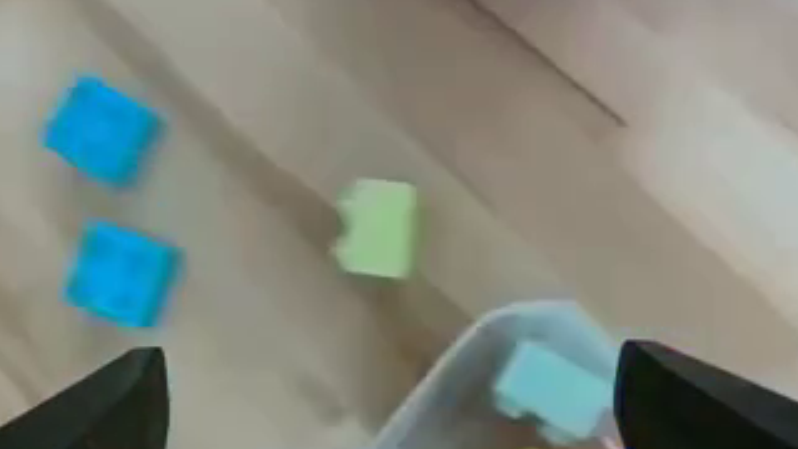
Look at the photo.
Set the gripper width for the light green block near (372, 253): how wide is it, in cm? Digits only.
2.3
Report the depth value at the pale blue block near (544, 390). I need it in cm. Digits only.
25.1
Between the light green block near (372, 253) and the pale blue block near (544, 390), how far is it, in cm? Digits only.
7.0
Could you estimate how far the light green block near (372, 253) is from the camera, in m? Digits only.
0.268
